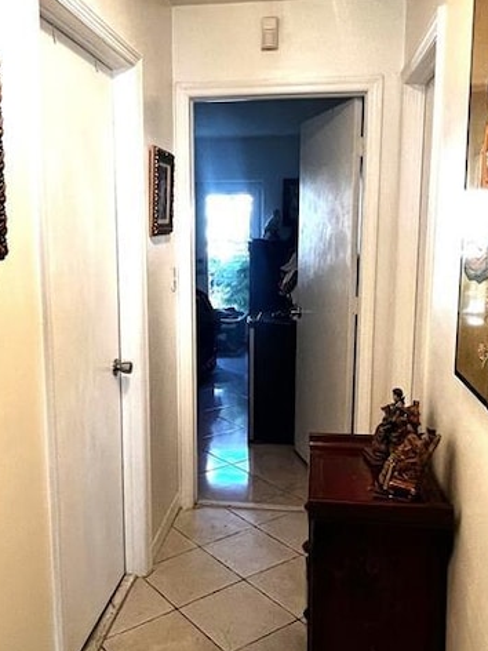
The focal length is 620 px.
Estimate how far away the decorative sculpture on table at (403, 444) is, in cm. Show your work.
Opposite edges: (415, 400), (389, 497)
Real size ~ 25.8 cm
Size in pixels = sqrt((415 - 389)**2 + (497 - 400)**2) = 100 px
Depth = focal length * real size / size in pixels = 620 * 25.8 / 100 = 160.0 cm
